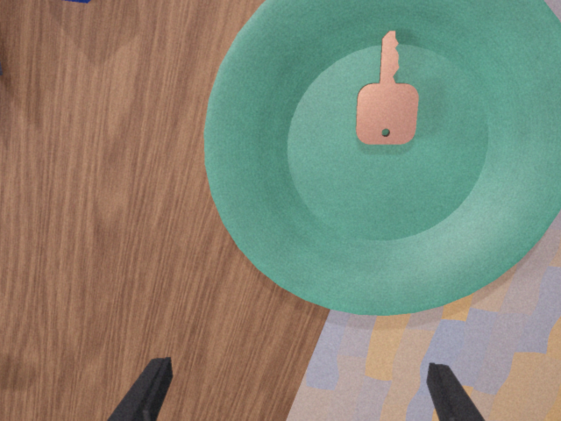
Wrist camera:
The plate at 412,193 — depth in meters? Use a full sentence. The z-distance from the camera to the plate at 412,193 is 0.221m.
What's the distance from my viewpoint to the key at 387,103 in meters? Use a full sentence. From the viewpoint of this photo, the key at 387,103 is 0.199m away.
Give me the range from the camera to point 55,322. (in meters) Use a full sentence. In this image, the depth of point 55,322 is roughly 0.267m.
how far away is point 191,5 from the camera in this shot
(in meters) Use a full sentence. As far as I can tell, point 191,5 is 0.198m from the camera.
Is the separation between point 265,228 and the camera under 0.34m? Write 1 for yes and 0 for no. 1
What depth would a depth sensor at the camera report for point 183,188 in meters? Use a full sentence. The depth of point 183,188 is 0.231m.
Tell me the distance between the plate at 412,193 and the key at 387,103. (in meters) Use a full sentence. distance from the plate at 412,193 to the key at 387,103 is roughly 0.049m
